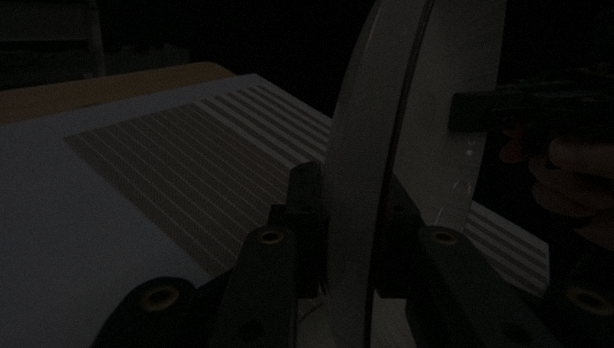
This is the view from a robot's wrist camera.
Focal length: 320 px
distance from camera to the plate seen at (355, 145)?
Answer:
~0.073 metres
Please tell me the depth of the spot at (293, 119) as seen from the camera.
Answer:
~0.442 metres
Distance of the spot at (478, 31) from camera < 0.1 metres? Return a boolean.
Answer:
False
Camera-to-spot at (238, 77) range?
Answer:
~0.499 metres
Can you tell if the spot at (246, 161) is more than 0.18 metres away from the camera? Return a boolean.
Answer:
True
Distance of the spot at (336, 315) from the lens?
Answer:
~0.082 metres
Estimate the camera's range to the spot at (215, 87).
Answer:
~0.452 metres
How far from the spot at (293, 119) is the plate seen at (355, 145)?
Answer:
~0.378 metres
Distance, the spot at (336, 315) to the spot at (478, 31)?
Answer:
~0.177 metres
